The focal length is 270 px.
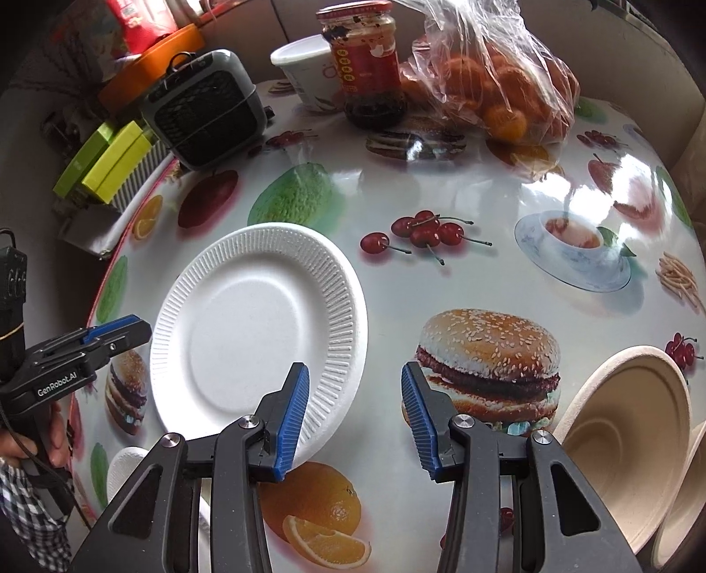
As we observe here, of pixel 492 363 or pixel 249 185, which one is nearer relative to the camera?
pixel 492 363

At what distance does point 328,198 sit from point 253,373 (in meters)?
0.144

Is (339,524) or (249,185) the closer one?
(339,524)

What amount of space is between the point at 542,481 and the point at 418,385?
0.197 ft

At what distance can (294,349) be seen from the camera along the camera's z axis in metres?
0.158

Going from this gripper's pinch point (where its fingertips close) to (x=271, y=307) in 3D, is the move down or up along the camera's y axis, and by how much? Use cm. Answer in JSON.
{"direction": "up", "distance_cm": 3.1}

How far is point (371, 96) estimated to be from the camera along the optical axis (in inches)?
7.90

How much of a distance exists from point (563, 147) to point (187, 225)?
40.5cm

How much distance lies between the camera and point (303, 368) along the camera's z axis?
0.380 ft

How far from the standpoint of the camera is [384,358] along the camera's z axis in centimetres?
15.2

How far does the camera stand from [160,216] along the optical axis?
0.270 meters

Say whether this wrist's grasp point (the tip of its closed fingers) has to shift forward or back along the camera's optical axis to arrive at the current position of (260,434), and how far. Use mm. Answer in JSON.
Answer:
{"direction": "back", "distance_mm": 55}

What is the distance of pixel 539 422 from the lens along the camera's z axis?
0.379 ft

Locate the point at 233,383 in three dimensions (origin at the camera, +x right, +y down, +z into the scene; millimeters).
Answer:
(-77, 54, 159)

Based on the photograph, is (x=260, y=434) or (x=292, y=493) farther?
(x=292, y=493)

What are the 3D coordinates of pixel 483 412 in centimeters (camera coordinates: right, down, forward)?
(7.2, 6.2, 12.7)

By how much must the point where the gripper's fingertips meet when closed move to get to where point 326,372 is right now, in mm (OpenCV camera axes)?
(-15, 2, 11)

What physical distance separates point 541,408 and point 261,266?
0.205m

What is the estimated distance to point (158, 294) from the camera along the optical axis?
0.218 m

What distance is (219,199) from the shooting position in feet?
0.805

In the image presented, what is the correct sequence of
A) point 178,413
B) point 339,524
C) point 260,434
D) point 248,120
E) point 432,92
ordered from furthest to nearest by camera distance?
point 248,120 > point 432,92 > point 178,413 > point 339,524 > point 260,434

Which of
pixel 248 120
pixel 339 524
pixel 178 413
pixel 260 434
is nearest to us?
pixel 260 434

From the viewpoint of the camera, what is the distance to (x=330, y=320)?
0.153 meters

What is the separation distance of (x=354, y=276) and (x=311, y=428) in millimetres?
86

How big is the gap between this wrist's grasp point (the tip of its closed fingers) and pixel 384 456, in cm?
5.2

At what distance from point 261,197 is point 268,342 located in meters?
0.139

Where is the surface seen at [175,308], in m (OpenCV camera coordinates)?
(-0.144, 0.007, 0.187)
